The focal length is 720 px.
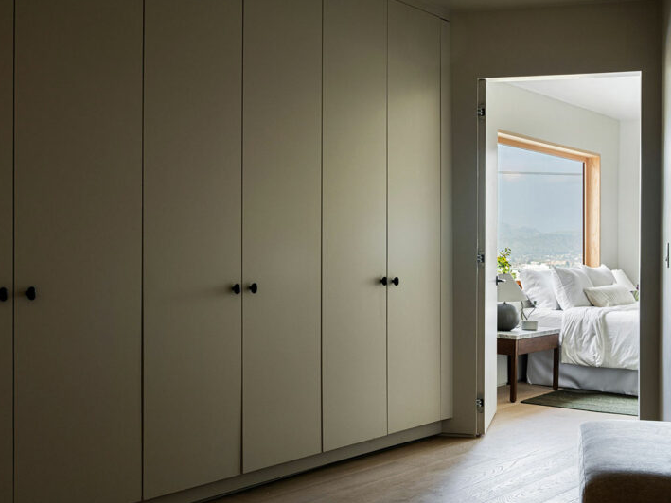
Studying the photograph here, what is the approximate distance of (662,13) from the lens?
12.4 ft

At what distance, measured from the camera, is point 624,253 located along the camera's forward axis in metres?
7.67

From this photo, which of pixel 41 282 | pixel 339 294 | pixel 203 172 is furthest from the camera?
pixel 339 294

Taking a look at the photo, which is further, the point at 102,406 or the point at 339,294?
the point at 339,294

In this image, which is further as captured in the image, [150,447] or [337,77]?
[337,77]

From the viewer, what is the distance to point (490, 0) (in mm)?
3896

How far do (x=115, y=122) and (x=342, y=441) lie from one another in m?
1.84

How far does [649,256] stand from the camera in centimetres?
385

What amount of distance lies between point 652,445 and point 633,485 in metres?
0.28

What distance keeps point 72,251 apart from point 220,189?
68 centimetres

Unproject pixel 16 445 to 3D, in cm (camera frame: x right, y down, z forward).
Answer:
(-107, 65, 240)

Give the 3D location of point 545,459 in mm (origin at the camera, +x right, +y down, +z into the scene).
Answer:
(1053, 1041, 3606)

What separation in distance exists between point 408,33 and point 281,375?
1943 mm

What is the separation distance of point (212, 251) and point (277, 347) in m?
0.56

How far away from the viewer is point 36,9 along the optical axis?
2.46 m

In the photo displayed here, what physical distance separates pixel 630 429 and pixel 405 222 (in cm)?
175

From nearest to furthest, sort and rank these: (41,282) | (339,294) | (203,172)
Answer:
(41,282) → (203,172) → (339,294)

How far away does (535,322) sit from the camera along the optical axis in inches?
216

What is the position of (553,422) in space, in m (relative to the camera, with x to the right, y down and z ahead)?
(1.34, 1.05, 4.43)

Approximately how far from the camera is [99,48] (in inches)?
103

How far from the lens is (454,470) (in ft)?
11.2

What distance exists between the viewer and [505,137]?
600cm

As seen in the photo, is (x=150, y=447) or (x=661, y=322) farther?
(x=661, y=322)
